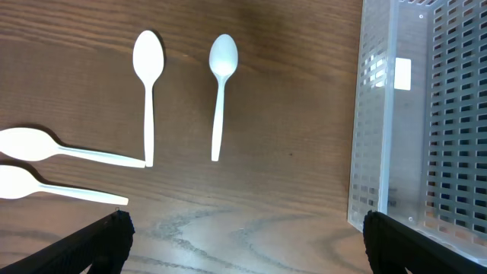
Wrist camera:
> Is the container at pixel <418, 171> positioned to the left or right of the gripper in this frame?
Right
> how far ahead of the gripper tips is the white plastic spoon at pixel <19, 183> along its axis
16 centimeters
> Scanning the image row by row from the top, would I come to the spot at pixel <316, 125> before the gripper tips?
Yes
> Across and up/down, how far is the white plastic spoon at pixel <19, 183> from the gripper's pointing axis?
27 centimeters to the left; 10 centimeters down
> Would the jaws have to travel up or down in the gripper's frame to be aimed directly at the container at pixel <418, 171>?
Down
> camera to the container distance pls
34 centimeters
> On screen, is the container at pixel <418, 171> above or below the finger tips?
Above
